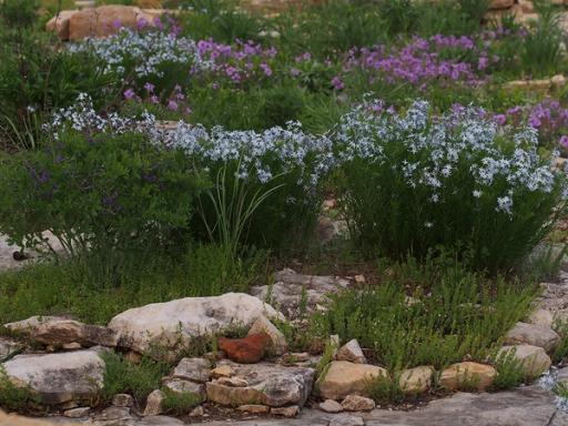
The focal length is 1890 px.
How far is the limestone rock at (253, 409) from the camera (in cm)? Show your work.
Opposite edges: (236, 408), (269, 409)
Real size ≈ 16.4 cm
Size in pixels = √((269 - 236)² + (409 - 408)²) = 33 px
Distance from the camera = focal length × real size / size in pixels = 1890 × 16.4 / 33 = 939.3 cm
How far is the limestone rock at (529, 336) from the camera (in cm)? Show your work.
Opposite edges: (507, 331), (558, 341)
Real size ≈ 29.7 cm
Size in pixels = √((558 - 507)² + (341 - 331)²) = 52 px
Distance from the camera = focal length × real size / size in pixels = 1890 × 29.7 / 52 = 1079.5 cm
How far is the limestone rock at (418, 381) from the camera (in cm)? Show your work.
Opposite edges: (398, 379), (432, 379)
Real size ≈ 17.6 cm
Size in pixels = 432 - 398 = 34 px
Distance from the camera = focal length × real size / size in pixels = 1890 × 17.6 / 34 = 978.4 cm
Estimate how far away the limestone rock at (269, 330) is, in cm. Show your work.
Opposite edges: (253, 322), (286, 350)
Real size ≈ 23.8 cm
Size in pixels = √((286 - 253)² + (350 - 322)²) = 43 px
Distance from the camera = focal length × real size / size in pixels = 1890 × 23.8 / 43 = 1046.1 cm
